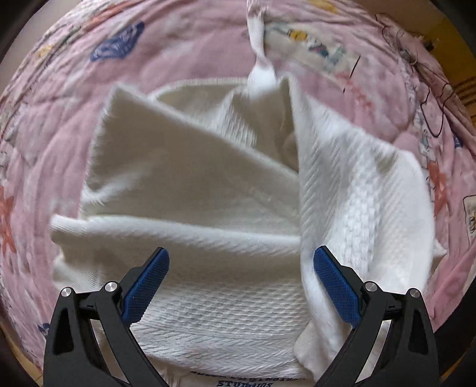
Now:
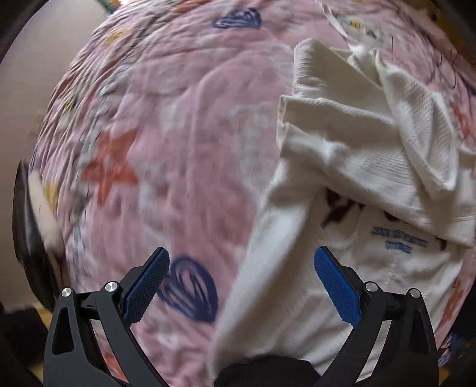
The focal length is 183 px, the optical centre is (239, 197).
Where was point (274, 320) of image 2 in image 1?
out of view
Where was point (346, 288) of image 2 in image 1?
on the gripper
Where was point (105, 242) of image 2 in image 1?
out of view
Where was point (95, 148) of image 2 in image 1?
out of view
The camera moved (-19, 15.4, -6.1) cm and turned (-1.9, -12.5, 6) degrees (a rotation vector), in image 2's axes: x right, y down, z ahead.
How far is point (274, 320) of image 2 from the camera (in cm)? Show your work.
In image 1: out of view, so can't triangulate
Estimated depth ≈ 21.7 cm
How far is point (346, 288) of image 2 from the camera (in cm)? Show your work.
In image 1: it moves with the camera, so can't triangulate
Estimated depth ≈ 6.5 cm
